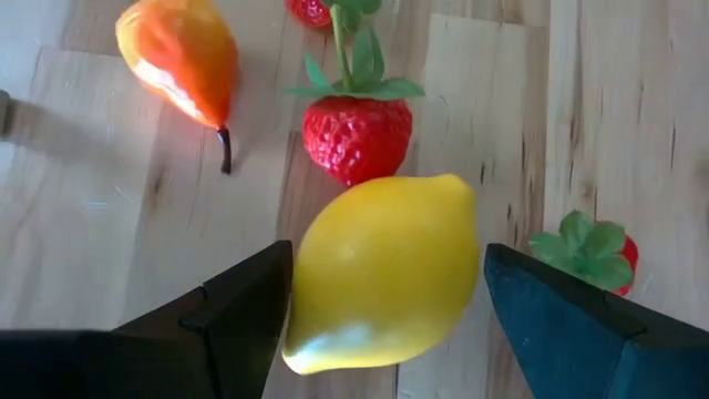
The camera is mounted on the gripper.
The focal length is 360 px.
left/right shift for the larger strawberry at pixel (358,116)	1.0 centimeters left
finger-to-yellow lemon at pixel (384,272) gap	3.0 centimeters
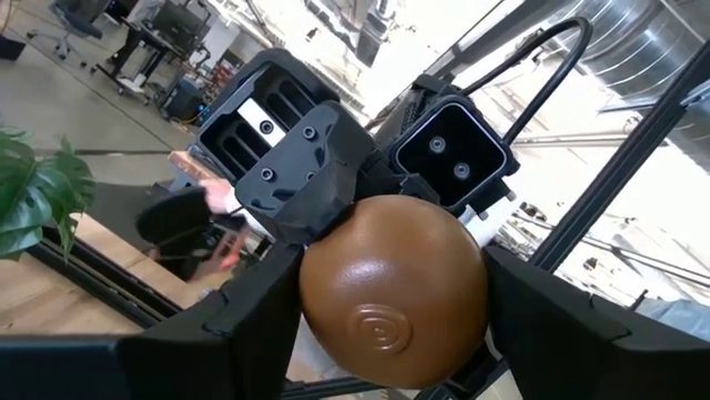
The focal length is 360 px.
left/right shift for the potted plant at pixel (48,183)	32.9 centimeters left
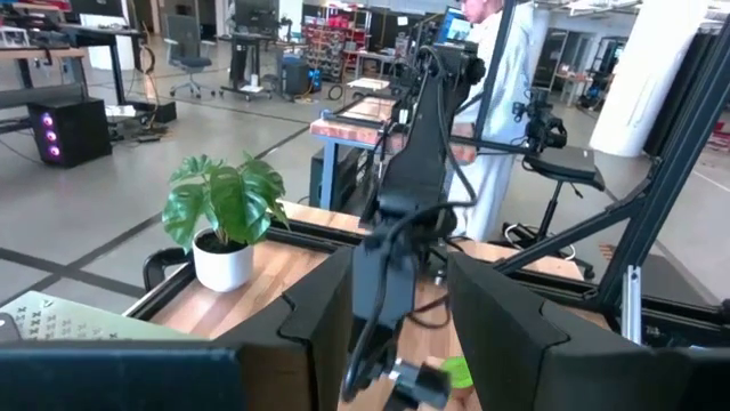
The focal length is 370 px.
left/right shift for the potted plant at pixel (226,193)	20.3 centimeters left
